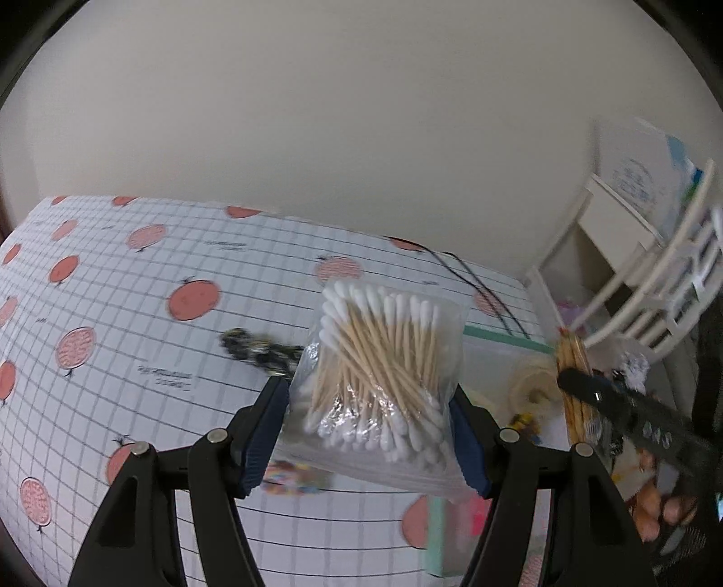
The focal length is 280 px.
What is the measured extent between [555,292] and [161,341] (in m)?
0.83

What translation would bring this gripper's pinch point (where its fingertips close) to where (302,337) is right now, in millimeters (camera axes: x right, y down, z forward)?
(-64, -4, 177)

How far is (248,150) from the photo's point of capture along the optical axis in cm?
41.4

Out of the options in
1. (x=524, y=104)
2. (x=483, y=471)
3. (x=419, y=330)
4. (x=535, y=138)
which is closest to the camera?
(x=483, y=471)

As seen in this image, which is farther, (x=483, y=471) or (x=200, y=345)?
(x=200, y=345)

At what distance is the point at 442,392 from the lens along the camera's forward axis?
10.1 cm

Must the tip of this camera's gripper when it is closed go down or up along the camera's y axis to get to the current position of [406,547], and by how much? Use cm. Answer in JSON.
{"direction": "down", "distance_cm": 18.6}

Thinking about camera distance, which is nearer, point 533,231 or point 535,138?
point 535,138

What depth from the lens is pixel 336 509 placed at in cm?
20.1

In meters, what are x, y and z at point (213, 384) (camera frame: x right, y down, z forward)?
(-0.147, 0.074, 0.244)

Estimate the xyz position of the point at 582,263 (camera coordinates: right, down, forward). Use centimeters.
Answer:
(59.0, -12.6, 55.5)

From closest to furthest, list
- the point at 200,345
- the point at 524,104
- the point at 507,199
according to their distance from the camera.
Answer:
the point at 200,345
the point at 524,104
the point at 507,199

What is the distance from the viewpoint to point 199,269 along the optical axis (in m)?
0.33

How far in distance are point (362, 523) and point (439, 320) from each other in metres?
0.21

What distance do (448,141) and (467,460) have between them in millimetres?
483

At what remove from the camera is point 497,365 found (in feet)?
1.14

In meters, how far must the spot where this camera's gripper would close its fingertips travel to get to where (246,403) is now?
0.17

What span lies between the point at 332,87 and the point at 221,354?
0.42 meters

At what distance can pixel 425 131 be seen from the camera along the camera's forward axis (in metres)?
0.39

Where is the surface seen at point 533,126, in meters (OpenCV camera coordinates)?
(0.309, -0.330, 0.341)

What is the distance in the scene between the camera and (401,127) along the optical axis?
0.39 meters

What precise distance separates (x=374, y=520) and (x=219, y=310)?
28.0 centimetres

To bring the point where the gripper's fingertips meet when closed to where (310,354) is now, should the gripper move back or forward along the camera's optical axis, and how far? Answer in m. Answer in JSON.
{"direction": "back", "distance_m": 0.019}

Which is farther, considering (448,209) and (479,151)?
(448,209)

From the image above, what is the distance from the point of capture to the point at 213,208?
41.3 cm

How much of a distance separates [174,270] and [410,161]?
0.42m

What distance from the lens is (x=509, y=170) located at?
42.0 centimetres
